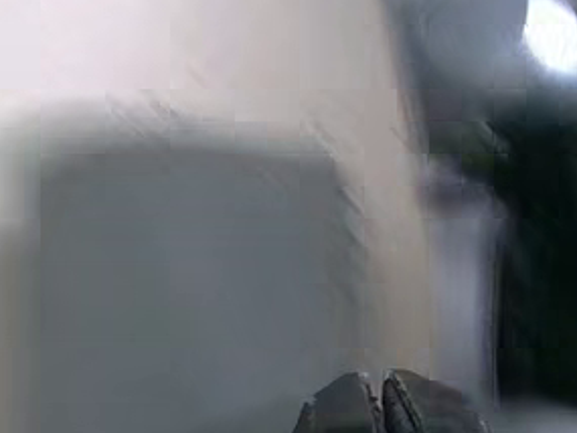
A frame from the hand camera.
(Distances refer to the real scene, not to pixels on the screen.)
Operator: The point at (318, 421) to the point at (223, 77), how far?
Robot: 0.100 m
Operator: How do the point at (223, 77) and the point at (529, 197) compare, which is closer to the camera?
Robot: the point at (223, 77)
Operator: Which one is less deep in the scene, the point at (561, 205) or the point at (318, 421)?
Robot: the point at (318, 421)
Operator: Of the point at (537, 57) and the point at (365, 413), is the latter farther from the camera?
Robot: nope
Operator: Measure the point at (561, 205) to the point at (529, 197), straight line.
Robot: 0.024 m
